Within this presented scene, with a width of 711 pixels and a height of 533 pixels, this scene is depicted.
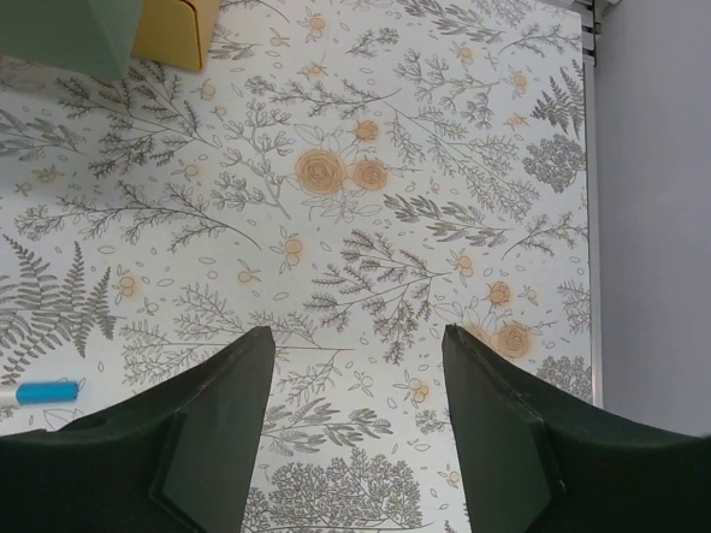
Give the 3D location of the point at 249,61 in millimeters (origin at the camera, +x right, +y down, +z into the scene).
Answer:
(-86, -166, 386)

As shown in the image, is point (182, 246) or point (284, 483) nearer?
point (284, 483)

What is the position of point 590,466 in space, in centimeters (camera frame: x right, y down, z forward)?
(2.7, 2.3, 5.3)

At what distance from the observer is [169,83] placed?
0.365 meters

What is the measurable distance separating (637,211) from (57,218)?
0.470 metres

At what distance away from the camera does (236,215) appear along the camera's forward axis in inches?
13.83

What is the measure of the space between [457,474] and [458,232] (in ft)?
0.613

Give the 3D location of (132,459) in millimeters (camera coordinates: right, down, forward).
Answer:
(-29, 25, 60)

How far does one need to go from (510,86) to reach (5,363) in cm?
45.4

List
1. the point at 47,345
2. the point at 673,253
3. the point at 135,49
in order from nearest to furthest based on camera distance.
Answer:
1. the point at 47,345
2. the point at 135,49
3. the point at 673,253

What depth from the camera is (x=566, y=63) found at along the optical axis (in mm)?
464

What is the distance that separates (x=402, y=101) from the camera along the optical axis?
40.9 cm

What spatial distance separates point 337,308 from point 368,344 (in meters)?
0.035

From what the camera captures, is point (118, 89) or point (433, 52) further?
point (433, 52)

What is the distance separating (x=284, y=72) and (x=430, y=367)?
264 mm

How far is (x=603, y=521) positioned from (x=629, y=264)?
42.4cm

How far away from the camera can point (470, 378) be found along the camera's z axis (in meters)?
0.112

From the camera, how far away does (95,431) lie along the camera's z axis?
0.225ft

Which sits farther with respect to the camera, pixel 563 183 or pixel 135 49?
pixel 563 183

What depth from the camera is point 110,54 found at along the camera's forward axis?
190 millimetres

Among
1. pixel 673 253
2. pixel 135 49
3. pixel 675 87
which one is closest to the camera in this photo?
pixel 135 49

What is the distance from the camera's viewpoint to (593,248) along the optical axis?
0.419 m

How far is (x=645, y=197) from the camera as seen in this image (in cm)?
41.6
